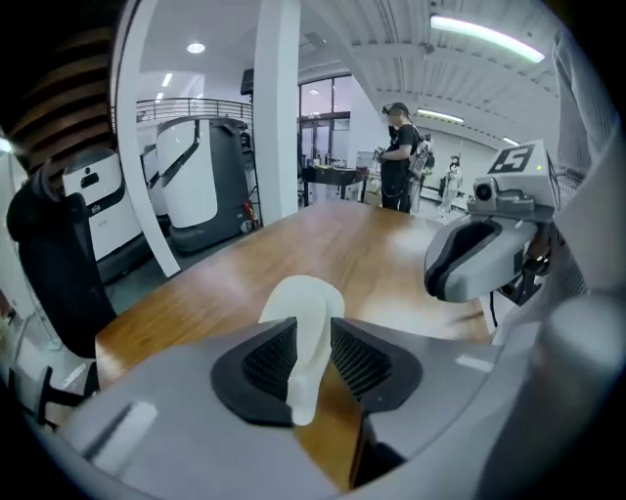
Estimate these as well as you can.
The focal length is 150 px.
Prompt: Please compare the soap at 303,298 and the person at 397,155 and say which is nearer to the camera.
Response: the soap

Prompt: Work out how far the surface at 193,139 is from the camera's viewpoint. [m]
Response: 0.710 meters

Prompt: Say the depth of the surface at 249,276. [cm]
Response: 27.7 centimeters

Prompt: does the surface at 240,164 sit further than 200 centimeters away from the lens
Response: no

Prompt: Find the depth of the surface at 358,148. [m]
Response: 5.077 meters

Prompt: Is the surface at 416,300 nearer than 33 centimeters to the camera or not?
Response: yes

